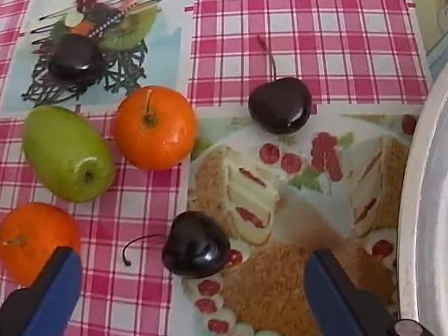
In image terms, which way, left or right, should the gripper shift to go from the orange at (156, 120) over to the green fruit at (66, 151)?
left
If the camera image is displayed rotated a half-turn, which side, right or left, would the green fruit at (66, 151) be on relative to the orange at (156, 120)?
right
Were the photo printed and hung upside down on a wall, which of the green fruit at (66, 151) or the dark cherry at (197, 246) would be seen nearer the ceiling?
the dark cherry
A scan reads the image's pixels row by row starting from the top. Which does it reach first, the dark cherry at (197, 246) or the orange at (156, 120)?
the orange
